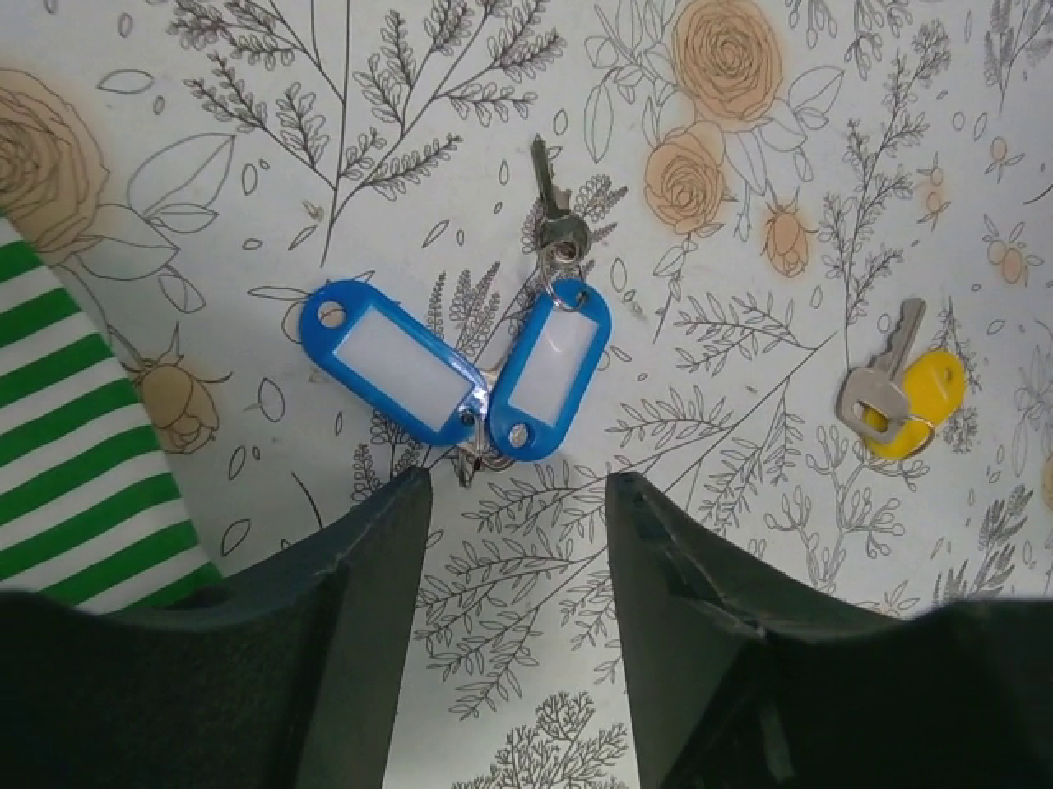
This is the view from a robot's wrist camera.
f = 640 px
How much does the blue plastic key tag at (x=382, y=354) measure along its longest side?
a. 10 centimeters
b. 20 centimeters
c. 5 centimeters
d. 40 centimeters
c
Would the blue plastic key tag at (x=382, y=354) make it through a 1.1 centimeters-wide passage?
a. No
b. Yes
a
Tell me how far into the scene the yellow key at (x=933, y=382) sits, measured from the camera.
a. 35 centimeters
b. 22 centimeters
b
